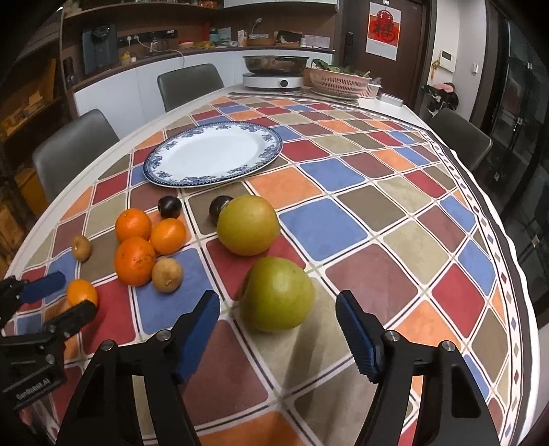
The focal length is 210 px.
### Which side of the image would the orange at (134, 256) move toward on its way to the yellow-green fruit at (248, 226), the left or the right?
right

### Which side of the image should the dark round fruit at (170, 206) move toward to become horizontally centred?
right

### Is the yellow-green fruit at (248, 226) under 10 centimeters across?
yes

